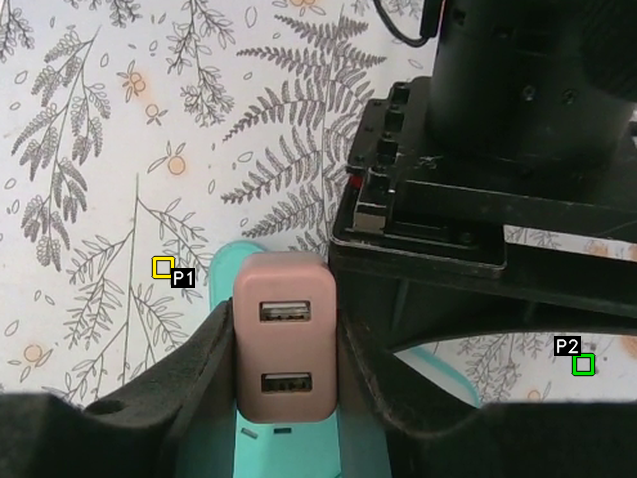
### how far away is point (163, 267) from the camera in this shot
0.236 metres

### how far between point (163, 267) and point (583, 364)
0.246 metres

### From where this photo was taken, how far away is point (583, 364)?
0.301 metres

